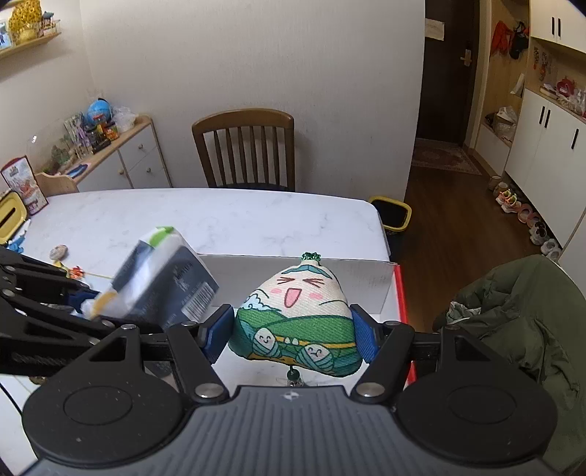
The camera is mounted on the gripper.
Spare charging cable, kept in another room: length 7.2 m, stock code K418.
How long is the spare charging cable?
The spare charging cable is 7.2 m long.

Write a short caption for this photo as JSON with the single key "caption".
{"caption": "Two black robot grippers holding a soft toy and a packet over a white table"}

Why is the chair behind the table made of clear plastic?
The chair behind the table isn't clear plastic; it is a brown wooden one with a slatted back.

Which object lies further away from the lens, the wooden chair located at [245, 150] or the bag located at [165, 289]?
The wooden chair

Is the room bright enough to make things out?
Yes, the room is lit well enough to see most things clearly, though the black grippers and the doorway are darker.

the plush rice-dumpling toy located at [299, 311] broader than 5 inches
Nope

